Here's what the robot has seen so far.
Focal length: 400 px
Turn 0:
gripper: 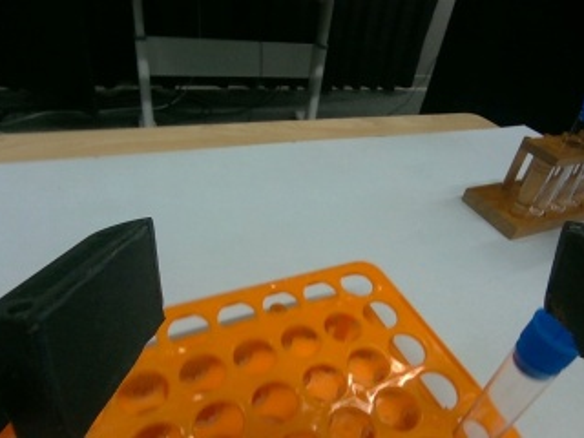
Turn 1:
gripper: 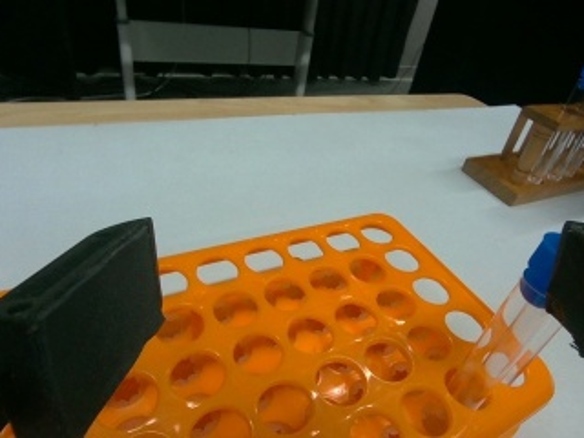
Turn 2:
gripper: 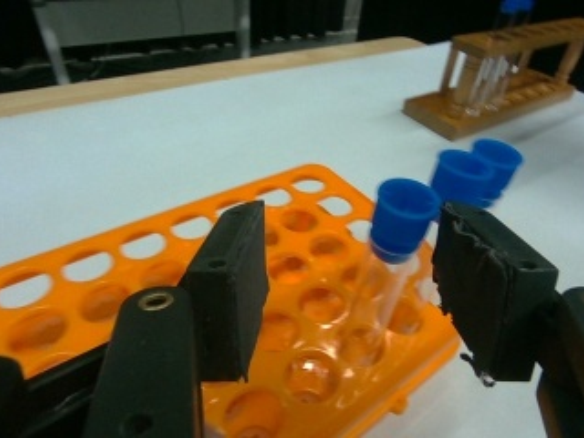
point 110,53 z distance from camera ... 198.3 centimeters
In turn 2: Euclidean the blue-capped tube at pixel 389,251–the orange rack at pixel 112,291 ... 11.1 centimeters
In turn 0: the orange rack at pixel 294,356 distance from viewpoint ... 17.3 centimeters
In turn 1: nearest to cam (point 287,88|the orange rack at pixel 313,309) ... The orange rack at pixel 313,309
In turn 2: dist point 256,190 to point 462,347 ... 13.4 centimeters
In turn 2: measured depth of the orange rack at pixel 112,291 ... 15.7 centimeters
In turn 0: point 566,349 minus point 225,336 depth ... -7.3 centimeters
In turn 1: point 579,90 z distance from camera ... 33.2 centimeters
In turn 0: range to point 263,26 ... 199.6 centimeters
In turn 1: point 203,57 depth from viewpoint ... 169.2 centimeters
